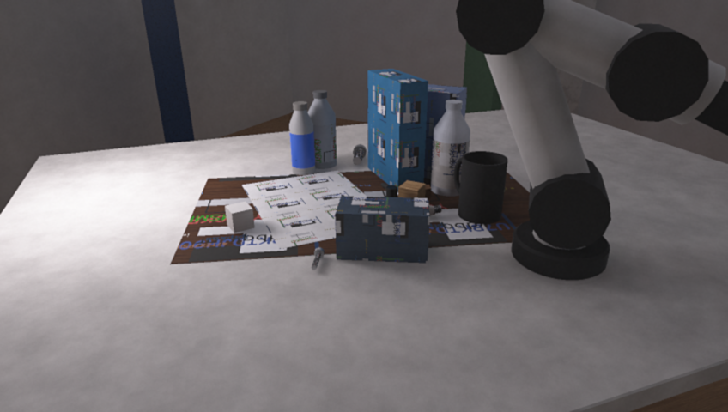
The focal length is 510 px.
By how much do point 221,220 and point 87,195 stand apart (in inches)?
12.41

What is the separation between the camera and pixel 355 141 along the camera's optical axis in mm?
1329

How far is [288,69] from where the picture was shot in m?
4.60

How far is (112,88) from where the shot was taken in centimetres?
315.1

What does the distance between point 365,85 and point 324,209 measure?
3.53 meters

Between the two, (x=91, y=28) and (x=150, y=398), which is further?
(x=91, y=28)

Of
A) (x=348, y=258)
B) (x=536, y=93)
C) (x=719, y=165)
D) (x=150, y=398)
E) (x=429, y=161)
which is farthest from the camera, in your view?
(x=719, y=165)

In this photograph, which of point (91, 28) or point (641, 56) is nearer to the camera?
point (641, 56)

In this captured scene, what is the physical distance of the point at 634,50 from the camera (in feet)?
1.91

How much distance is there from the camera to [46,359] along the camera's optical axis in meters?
0.57

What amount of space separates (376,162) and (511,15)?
0.52 metres

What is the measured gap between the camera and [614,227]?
2.832 feet

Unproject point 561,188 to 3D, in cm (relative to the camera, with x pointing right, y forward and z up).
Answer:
(26.1, 67.3, 2.3)

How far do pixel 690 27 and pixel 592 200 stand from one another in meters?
3.11

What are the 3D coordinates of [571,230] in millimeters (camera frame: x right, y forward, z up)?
(281, 691, -33)

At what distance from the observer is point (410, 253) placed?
753 mm

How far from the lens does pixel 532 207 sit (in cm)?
69.5
